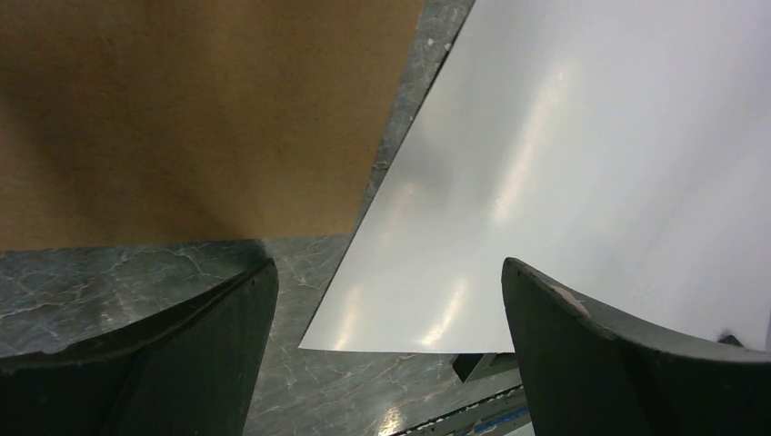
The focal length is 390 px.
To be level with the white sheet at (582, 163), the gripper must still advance 70 millimeters.
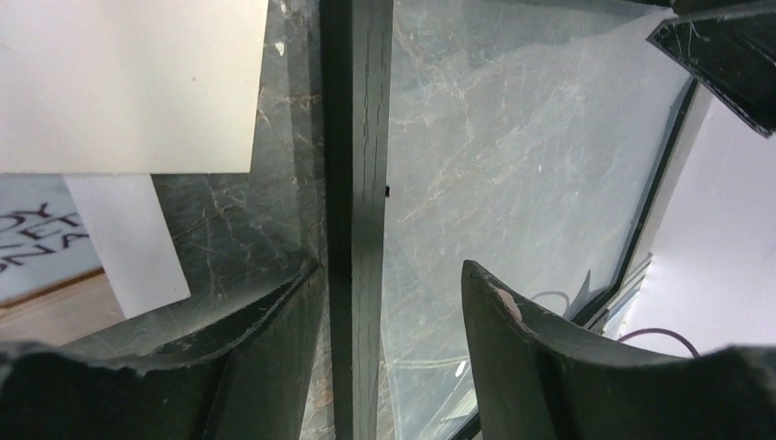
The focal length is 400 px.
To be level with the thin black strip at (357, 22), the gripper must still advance 36 millimeters.
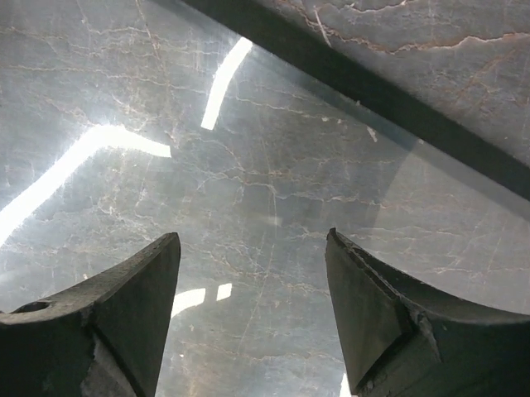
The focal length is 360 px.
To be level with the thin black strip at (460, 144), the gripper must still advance 52 millimeters.
